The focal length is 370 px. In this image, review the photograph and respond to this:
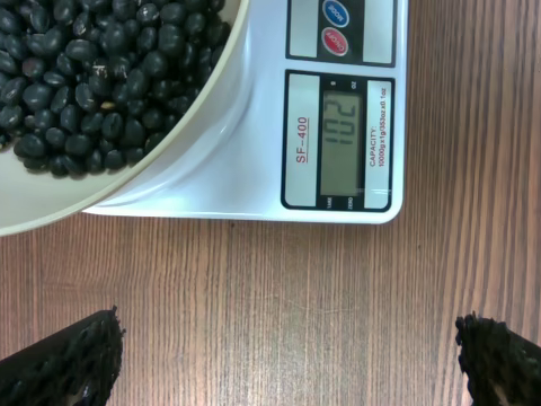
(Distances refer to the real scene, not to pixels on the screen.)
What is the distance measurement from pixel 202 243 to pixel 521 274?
0.577 feet

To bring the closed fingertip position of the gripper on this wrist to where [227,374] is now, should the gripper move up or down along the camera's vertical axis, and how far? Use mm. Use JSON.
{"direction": "down", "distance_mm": 60}

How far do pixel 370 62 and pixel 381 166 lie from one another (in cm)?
5.2

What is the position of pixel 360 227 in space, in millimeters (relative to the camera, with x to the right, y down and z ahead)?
(49, 13, 196)

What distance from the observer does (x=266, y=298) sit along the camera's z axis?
200mm

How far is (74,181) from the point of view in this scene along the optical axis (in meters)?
0.157

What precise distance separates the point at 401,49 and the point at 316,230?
0.103 m

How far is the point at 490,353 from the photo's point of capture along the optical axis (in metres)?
0.082

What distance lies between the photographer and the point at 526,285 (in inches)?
7.44

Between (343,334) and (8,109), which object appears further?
(343,334)

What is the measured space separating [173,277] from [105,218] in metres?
0.050

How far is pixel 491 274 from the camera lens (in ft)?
0.625

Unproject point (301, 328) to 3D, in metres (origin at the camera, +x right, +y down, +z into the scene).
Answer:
(0.017, 0.068, 0.198)

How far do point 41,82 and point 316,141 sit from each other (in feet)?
0.387

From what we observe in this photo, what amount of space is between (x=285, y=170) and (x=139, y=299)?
10.8 cm

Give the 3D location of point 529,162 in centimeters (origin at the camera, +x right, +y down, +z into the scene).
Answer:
(14.2, -2.2, 18.9)

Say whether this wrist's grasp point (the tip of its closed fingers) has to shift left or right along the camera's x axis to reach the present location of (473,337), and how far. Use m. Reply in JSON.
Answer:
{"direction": "right", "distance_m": 0.047}

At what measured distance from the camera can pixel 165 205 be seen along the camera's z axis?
17.9cm

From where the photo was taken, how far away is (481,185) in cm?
19.1

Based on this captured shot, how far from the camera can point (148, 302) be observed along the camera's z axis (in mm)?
205

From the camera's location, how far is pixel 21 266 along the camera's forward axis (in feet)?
0.692

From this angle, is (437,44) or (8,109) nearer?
(8,109)

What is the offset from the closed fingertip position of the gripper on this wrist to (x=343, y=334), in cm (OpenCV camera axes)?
(3.3, 3.8, 10.1)

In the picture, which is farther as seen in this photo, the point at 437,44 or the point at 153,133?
the point at 437,44

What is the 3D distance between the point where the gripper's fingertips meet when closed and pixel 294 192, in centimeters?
9.2
